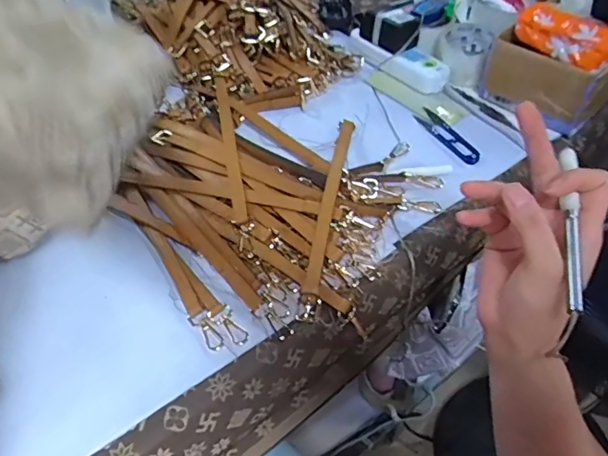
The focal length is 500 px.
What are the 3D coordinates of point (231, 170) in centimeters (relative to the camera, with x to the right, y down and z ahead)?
(-8.1, -6.4, 55.7)

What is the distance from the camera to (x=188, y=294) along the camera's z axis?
48.7 centimetres

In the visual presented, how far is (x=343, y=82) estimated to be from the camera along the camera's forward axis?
72.8cm

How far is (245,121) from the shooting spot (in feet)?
2.172

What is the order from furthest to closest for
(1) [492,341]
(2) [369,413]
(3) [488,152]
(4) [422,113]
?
(2) [369,413], (4) [422,113], (3) [488,152], (1) [492,341]

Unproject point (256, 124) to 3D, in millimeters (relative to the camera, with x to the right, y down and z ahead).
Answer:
(-62, -134, 650)

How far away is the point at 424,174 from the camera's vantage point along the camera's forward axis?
574mm

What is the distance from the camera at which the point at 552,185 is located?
311 millimetres

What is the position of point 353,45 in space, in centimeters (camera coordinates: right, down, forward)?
(7.7, -28.1, 77.1)

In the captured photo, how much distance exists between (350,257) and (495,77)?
1.139 ft

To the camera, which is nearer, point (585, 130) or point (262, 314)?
point (262, 314)

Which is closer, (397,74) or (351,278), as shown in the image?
(351,278)

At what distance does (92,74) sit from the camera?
0.818ft

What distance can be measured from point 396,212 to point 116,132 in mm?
355

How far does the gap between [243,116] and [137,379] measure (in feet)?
1.164

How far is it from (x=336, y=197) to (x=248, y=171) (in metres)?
0.104

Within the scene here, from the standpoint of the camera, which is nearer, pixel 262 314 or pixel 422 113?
pixel 262 314

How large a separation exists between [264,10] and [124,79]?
1.788ft

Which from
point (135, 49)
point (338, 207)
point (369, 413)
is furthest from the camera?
point (369, 413)

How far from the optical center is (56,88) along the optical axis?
0.770 ft

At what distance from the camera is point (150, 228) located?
0.554 m

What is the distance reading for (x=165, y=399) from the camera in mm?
445

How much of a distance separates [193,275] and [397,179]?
252mm
